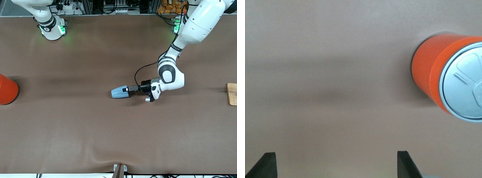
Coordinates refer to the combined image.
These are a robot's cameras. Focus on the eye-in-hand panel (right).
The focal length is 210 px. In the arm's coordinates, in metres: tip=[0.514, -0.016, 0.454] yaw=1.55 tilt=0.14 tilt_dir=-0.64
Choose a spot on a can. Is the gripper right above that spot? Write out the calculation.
Can: at (460, 81)
Going straight down, the gripper lands at: (358, 64)
Gap right in the image ≈ 0.209 m
Gap up in the image ≈ -0.004 m
Image right, in the arm's axes = (cos(yaw), sin(yaw)) = (cos(1.55), sin(1.55)) = (0.021, 1.000)
Image up, in the arm's axes = (-sin(yaw), cos(yaw)) = (-1.000, 0.021)
Move = gap right × image right + gap up × image up = 0.209 × (0.021, 1.000) + (-0.004) × (-1.000, 0.021) = (0.008, 0.209) m
New position = tip + move = (0.514, -0.016) + (0.008, 0.209) = (0.522, 0.193) m
Length of the move = √(0.008² + 0.209²) = 0.209 m
Lined up (within 0.02 m)? 0.209 ≥ 0.02, so no
